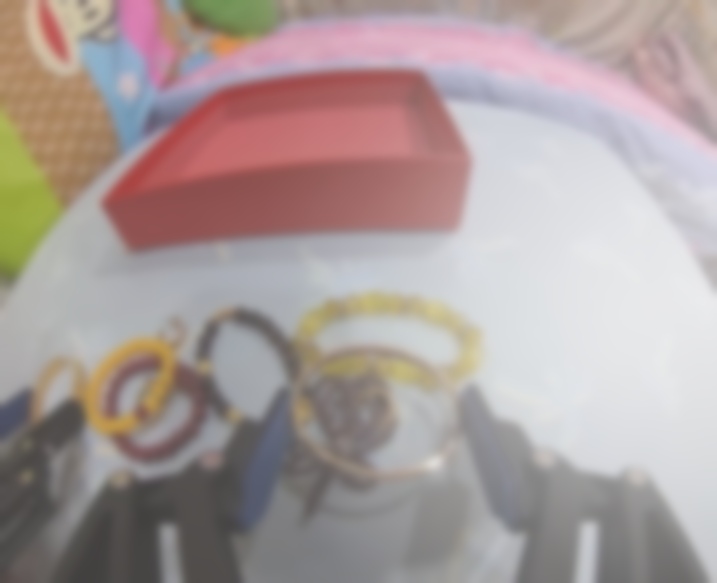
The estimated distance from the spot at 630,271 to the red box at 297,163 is 0.217 metres.
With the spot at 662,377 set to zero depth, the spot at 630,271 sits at 0.048 metres.
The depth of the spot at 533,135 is 0.294 metres.
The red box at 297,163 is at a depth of 0.162 metres.
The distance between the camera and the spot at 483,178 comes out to 0.233 metres.
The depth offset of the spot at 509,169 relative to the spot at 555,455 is 0.178 metres.
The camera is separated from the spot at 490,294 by 0.163 metres.
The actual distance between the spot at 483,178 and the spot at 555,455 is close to 0.216 metres.
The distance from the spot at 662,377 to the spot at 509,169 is 0.197 metres.
